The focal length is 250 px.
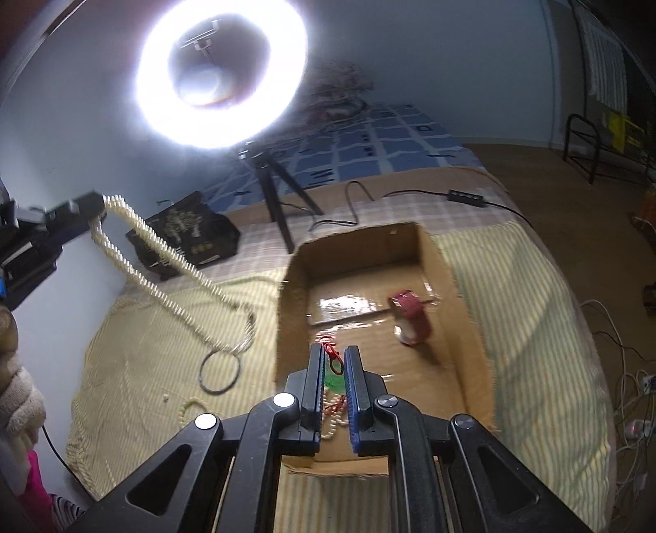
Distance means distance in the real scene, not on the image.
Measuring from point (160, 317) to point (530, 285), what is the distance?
61.8 cm

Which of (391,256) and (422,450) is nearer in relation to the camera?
(422,450)

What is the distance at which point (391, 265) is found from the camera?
33.8 centimetres

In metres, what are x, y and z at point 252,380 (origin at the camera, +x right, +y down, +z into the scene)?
(-0.095, 0.117, 0.284)

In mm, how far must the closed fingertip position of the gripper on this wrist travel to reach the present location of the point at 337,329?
167

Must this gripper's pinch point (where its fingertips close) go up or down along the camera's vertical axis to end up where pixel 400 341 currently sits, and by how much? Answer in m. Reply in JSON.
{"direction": "down", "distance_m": 0.025}

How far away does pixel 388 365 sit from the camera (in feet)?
0.820

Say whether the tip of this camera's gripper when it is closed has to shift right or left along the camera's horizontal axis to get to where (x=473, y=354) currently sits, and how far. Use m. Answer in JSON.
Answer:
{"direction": "right", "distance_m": 0.125}

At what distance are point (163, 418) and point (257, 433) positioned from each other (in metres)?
0.337

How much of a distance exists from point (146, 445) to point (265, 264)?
36.6cm

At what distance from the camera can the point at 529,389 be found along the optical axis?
0.605 feet

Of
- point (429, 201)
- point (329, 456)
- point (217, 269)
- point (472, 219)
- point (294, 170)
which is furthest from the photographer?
point (294, 170)

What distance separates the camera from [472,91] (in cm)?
105.8

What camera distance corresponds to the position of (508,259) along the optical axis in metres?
0.284

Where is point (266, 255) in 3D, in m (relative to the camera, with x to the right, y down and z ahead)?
(-0.114, -0.054, 0.445)

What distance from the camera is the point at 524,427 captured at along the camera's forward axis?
0.532 ft

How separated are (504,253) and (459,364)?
0.607 ft

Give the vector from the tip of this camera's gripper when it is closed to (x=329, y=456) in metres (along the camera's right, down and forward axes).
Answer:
(-0.001, 0.127, 0.073)

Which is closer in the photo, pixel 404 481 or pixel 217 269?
pixel 404 481

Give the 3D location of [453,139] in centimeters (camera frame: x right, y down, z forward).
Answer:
(40.9, -48.4, 66.2)

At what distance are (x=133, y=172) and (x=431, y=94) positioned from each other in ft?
5.318

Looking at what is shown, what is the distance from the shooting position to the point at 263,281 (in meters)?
0.389

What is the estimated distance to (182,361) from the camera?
33.2 centimetres

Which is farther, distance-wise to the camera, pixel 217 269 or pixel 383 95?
pixel 383 95

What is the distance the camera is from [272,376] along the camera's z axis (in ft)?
0.919

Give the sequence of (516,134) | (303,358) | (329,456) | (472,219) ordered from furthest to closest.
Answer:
1. (516,134)
2. (472,219)
3. (303,358)
4. (329,456)

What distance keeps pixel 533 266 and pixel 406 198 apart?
26.6 centimetres
